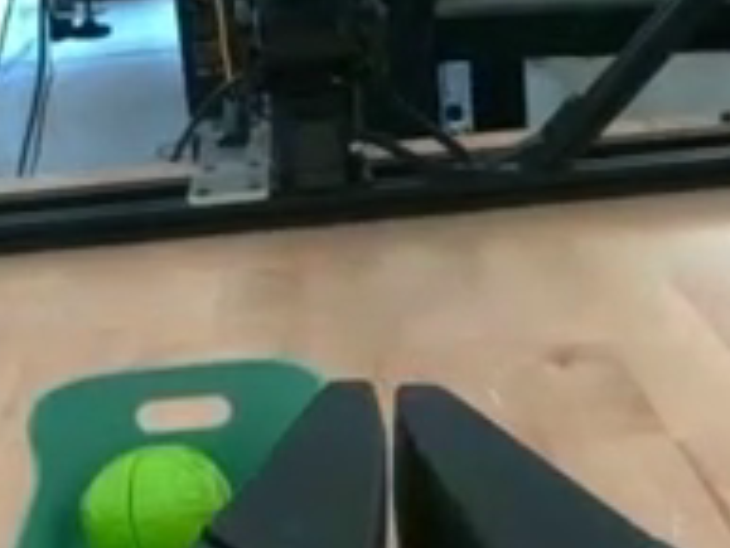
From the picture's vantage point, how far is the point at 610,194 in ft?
2.494

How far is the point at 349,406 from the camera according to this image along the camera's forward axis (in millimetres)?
103

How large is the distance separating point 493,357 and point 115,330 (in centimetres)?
19.5

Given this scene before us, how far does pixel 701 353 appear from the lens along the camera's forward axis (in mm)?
554

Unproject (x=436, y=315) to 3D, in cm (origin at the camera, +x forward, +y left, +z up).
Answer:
(61.0, -3.4, -2.0)

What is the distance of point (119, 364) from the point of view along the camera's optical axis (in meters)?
0.583

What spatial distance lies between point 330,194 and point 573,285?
0.598 feet

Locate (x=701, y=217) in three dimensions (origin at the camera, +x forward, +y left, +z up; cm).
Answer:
(71.7, -19.2, 3.3)

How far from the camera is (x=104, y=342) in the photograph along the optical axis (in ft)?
1.997

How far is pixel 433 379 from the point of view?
0.548m

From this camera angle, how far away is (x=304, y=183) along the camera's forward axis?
763 mm

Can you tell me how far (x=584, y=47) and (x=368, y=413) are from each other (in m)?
1.037

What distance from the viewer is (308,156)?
0.760 meters

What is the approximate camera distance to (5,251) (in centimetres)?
74.5

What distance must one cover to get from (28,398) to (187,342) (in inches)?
3.35

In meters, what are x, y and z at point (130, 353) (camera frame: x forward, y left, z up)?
(0.597, 0.116, -0.039)
